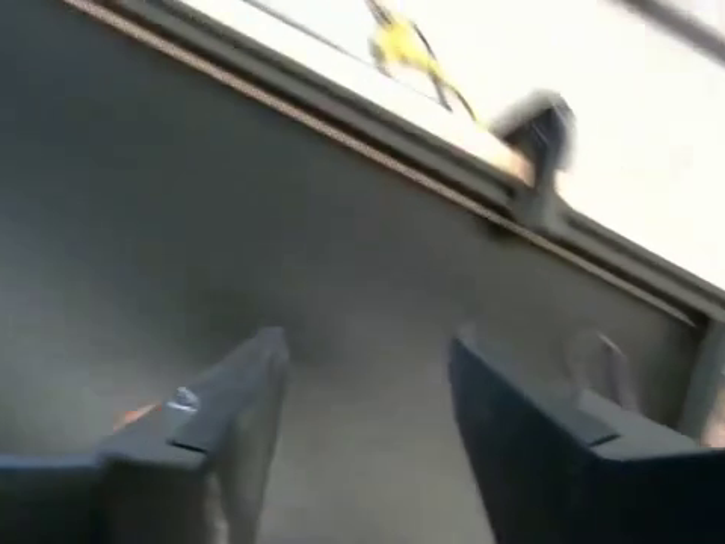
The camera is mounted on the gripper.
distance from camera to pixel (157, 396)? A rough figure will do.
262 millimetres.

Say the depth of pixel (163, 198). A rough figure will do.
274 millimetres.

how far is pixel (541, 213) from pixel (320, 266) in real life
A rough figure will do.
134 millimetres.

